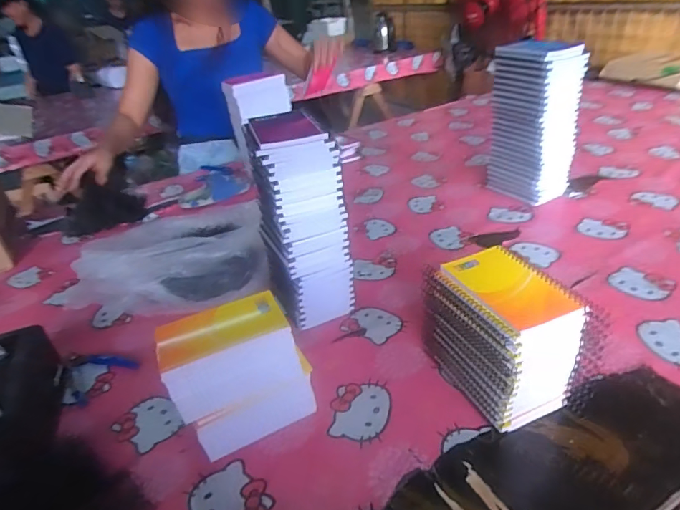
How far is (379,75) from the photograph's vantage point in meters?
2.783

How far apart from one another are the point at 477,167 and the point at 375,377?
73.3 centimetres

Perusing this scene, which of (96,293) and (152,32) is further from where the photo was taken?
(152,32)

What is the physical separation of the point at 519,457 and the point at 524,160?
0.624 meters

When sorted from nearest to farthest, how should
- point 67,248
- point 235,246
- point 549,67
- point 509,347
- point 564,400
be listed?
point 509,347
point 564,400
point 235,246
point 549,67
point 67,248

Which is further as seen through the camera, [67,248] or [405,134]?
[405,134]

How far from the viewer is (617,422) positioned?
49.5 cm

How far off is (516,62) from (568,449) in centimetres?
68.7

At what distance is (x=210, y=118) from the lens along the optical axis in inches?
59.35

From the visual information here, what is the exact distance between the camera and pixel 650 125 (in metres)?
1.276

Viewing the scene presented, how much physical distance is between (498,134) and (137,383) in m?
0.818

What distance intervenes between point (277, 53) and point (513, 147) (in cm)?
86.2

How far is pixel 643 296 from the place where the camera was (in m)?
0.670

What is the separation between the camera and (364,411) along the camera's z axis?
0.543 m

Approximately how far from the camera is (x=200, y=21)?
130.9cm

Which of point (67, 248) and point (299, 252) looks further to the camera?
point (67, 248)

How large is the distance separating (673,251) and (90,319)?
0.983 m

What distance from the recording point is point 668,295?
2.190ft

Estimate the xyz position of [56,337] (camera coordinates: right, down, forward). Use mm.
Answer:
(-454, 132, 722)

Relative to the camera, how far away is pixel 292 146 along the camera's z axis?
53.6cm

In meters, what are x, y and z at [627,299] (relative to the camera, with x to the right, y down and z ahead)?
(0.414, 0.064, 0.667)

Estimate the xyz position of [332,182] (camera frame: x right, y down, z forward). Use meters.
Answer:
(-0.010, -0.093, 0.581)

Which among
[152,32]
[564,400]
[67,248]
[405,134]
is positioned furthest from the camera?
[405,134]
